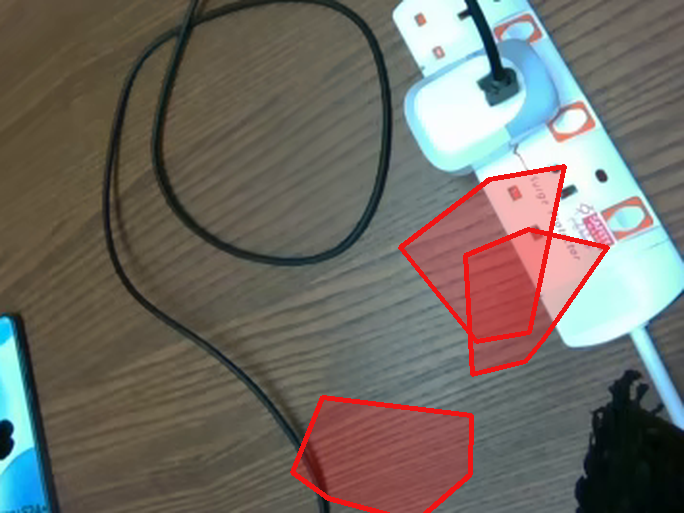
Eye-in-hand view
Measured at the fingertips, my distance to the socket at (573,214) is 25 cm.
